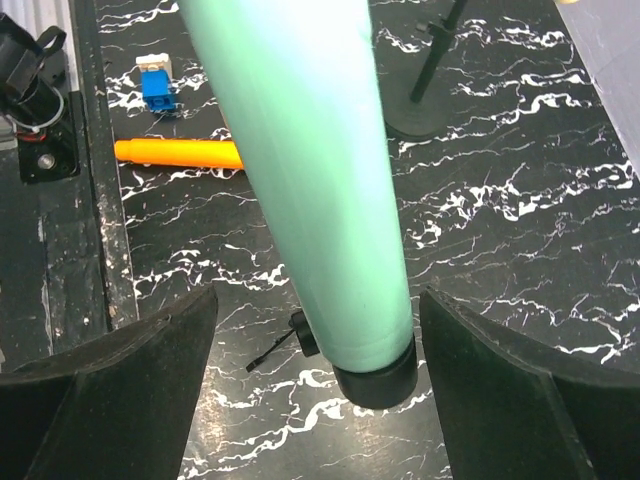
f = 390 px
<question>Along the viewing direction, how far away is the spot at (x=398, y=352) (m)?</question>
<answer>0.114 metres.</answer>
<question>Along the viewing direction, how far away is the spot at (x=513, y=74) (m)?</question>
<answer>0.588 metres.</answer>
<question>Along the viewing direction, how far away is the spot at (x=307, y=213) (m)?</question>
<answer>0.083 metres.</answer>
